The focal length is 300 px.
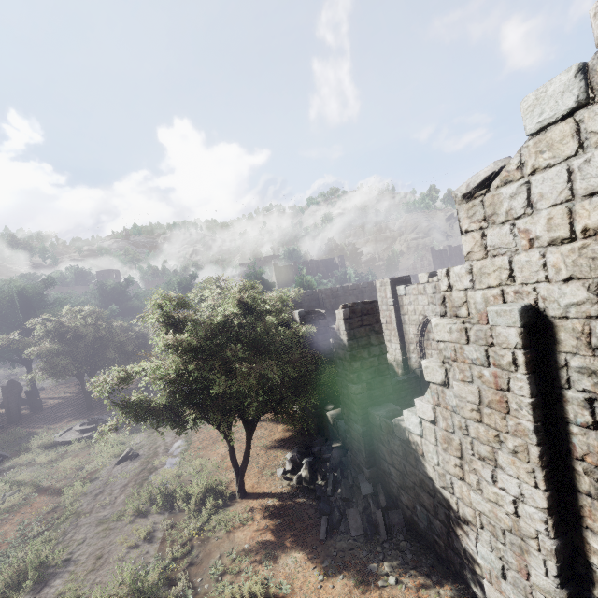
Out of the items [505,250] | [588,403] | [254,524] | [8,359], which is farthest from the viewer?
[8,359]

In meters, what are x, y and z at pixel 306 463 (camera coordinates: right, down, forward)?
(0.26, 6.17, 11.19)

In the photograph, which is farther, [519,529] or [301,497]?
[301,497]

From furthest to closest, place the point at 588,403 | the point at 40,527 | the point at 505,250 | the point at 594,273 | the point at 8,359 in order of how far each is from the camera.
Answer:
1. the point at 8,359
2. the point at 40,527
3. the point at 505,250
4. the point at 588,403
5. the point at 594,273

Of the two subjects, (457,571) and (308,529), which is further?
(308,529)

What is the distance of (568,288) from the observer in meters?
3.74

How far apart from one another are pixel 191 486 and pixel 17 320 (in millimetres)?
34028

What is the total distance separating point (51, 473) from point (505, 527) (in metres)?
19.5

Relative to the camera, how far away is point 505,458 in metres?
4.59

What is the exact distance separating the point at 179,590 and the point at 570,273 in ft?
34.5

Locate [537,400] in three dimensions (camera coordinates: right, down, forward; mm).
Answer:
(3287, 1396, 4117)

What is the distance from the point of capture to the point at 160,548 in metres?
8.93

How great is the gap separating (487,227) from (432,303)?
29.1 ft

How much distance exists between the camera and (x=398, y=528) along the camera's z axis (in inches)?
318

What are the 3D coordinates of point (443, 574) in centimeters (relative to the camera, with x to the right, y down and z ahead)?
(323, 617, 670)

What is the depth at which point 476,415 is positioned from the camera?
196 inches

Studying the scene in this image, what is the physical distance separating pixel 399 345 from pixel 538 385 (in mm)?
11143

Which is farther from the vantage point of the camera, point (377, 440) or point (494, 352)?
point (377, 440)

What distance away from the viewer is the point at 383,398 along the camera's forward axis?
9438 mm

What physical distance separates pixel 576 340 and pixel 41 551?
14650mm

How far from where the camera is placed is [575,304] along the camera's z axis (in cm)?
371

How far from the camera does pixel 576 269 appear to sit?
3.62 metres

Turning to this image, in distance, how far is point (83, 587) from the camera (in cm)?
796
